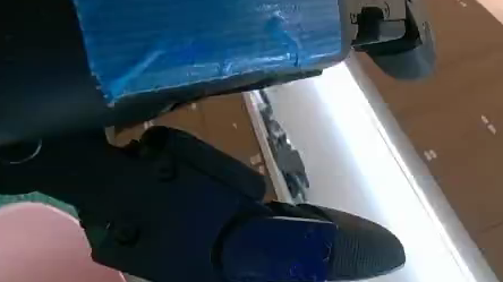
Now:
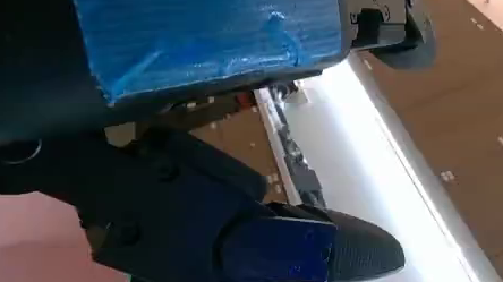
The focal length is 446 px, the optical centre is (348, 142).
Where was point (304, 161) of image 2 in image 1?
[287, 141]
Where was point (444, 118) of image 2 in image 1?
[427, 97]
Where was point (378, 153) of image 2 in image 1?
[362, 133]
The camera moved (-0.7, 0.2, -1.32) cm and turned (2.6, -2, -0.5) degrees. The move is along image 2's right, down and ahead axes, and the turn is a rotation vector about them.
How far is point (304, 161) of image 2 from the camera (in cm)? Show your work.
Same point in image 1: (287, 141)
Lens distortion: small
With the camera's turn undone = (287, 141) rotated by (-2.6, 2, 0.5) degrees = (303, 161)
Parallax in x = 303 − 304 = -1 px, too small to triangulate
Estimated depth ≈ 276.7 cm
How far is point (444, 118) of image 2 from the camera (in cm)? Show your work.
Same point in image 1: (427, 97)
Lens distortion: small
With the camera's turn undone = (427, 97) rotated by (-2.6, 2, 0.5) degrees = (443, 118)
Parallax in x = 443 − 444 = -1 px, too small to triangulate
Estimated depth ≈ 249.4 cm
